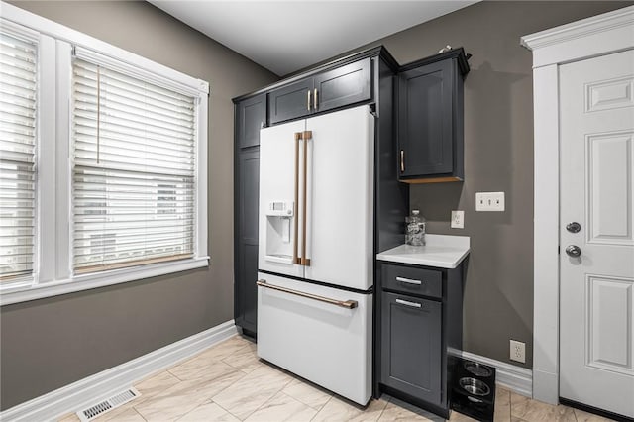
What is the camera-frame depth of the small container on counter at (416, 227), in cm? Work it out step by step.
Opposite edges: (416, 209), (415, 245)
Physical size across the line of sight ~ 27.9 cm
Size in pixels = sqrt((416 - 415)**2 + (245 - 209)**2) = 36 px
Focal length ~ 290 px
Depth = focal length * physical size / size in pixels = 290 * 27.9 / 36 = 224.8 cm
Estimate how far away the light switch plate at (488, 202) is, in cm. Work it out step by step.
Opposite edges: (475, 201), (505, 201)
Physical size across the line of sight ~ 21.2 cm
Size in pixels = 505 - 475 = 30 px
Depth = focal length * physical size / size in pixels = 290 * 21.2 / 30 = 204.9 cm
